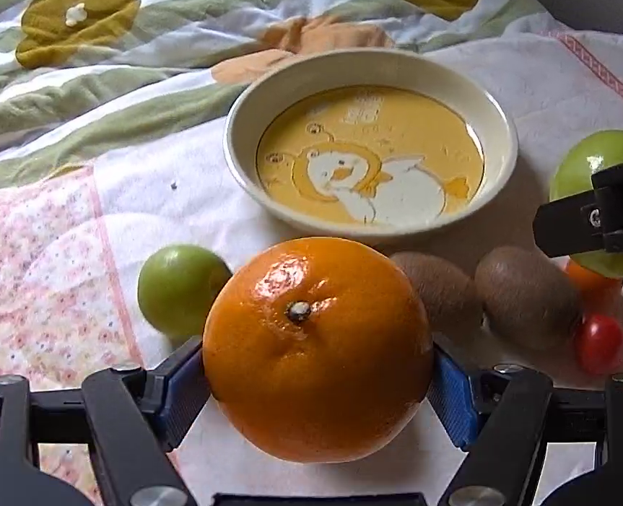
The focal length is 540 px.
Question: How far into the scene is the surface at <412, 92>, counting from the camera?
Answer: 422 mm.

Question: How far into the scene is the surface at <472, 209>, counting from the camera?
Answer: 304 mm.

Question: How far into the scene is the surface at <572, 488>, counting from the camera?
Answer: 62 mm.

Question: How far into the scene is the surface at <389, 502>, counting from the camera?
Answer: 65 mm.

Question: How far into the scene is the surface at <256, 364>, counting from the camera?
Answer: 119 mm.

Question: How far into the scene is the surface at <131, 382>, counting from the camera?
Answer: 107 mm.

